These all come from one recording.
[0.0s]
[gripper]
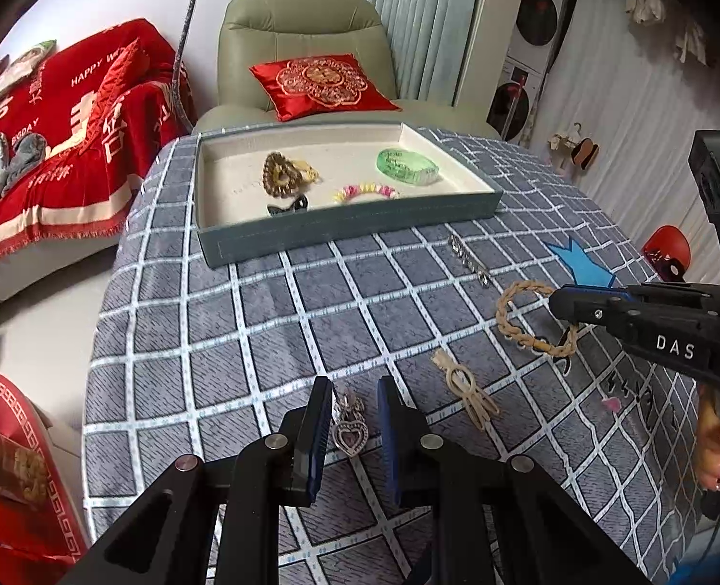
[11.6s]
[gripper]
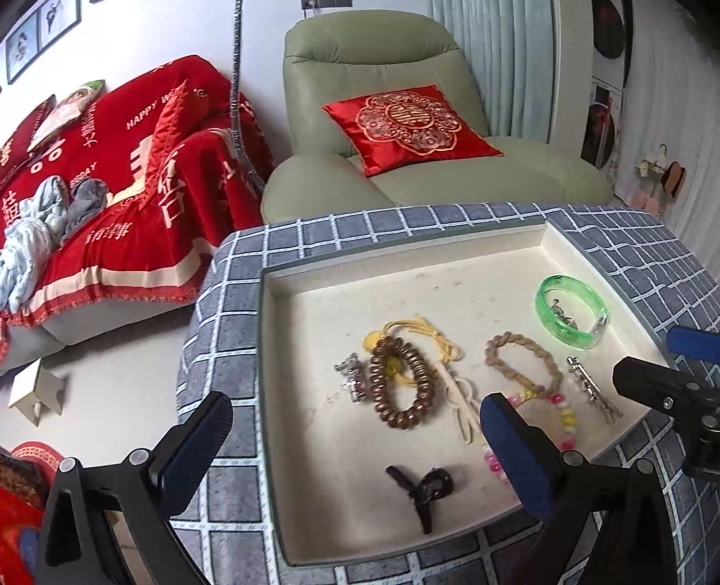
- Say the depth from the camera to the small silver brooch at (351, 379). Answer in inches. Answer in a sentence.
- It's roughly 6.9 inches from the lens.
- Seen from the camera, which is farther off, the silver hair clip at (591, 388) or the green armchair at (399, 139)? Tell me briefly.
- The green armchair.
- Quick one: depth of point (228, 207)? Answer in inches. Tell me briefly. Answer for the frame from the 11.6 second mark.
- 26.5 inches or so.
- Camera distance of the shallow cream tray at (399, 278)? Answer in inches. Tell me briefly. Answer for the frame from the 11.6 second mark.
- Roughly 10.2 inches from the viewpoint.
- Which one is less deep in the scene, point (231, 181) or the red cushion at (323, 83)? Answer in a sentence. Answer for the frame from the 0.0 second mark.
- That's point (231, 181).
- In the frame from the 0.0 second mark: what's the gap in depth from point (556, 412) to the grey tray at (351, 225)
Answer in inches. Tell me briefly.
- Just about 2.9 inches.
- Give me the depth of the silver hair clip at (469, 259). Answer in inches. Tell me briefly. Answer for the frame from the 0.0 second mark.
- 9.6 inches.
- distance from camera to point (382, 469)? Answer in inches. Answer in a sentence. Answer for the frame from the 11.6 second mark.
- I'd estimate 5.7 inches.
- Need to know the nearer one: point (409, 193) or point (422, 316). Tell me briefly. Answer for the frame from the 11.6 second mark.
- Point (422, 316).
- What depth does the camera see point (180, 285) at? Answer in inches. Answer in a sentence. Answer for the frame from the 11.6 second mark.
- The depth is 27.1 inches.
